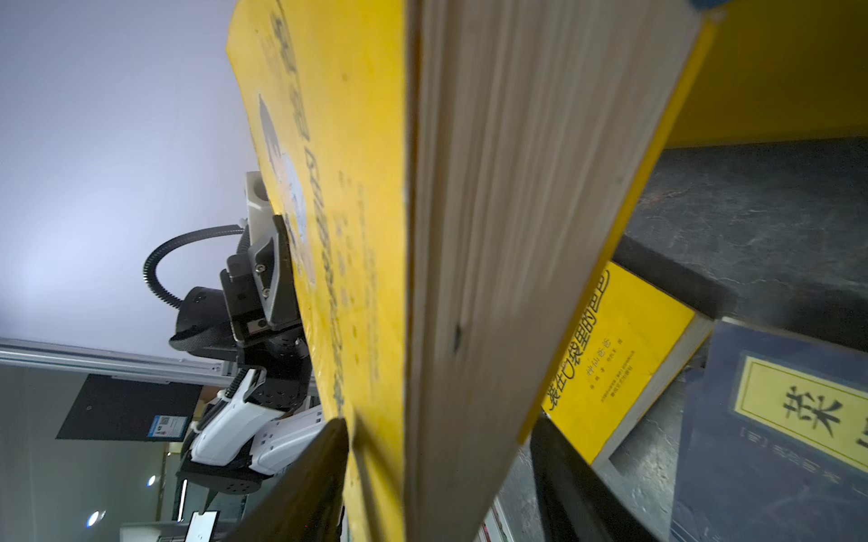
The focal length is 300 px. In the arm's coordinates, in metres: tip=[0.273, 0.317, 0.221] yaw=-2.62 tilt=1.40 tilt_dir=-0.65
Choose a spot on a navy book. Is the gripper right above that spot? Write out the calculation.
Navy book: pixel (773, 452)
Spot straight below the gripper: (435, 435)
Error right in the image ≈ 0.009 m
Error up in the image ≈ 0.003 m
Image right, in the arm's axes = (cos(yaw), sin(yaw)) = (cos(-2.62), sin(-2.62)) = (-0.867, -0.498)
Image up, in the arm's axes = (-sin(yaw), cos(yaw)) = (0.498, -0.867)
Move = error right · image right + error up · image up = 0.009 · (-0.867, -0.498) + 0.003 · (0.498, -0.867) = (-0.006, -0.007) m
Goal = tip + move = (0.273, 0.317) + (-0.006, -0.007) = (0.267, 0.310) m
Length of the move = √((-0.006)² + (-0.007)²) = 0.009 m
Lined up (within 0.02 m)? 0.009 < 0.02, so yes
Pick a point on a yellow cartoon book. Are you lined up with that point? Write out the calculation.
Yellow cartoon book: pixel (640, 334)
Spot straight below the gripper: (435, 435)
Error right in the image ≈ -0.029 m (as if seen from straight overhead; perspective puts the point's pixel right of the landing spot)
Error up in the image ≈ 0.079 m
Image right, in the arm's axes = (cos(yaw), sin(yaw)) = (cos(-2.62), sin(-2.62)) = (-0.867, -0.498)
Image up, in the arm's axes = (-sin(yaw), cos(yaw)) = (0.498, -0.867)
Move = error right · image right + error up · image up = -0.029 · (-0.867, -0.498) + 0.079 · (0.498, -0.867) = (0.064, -0.054) m
Goal = tip + move = (0.273, 0.317) + (0.064, -0.054) = (0.337, 0.263) m
Length of the move = √(0.064² + (-0.054)²) = 0.084 m
Lined up (within 0.02 m)? 0.084 ≥ 0.02, so no
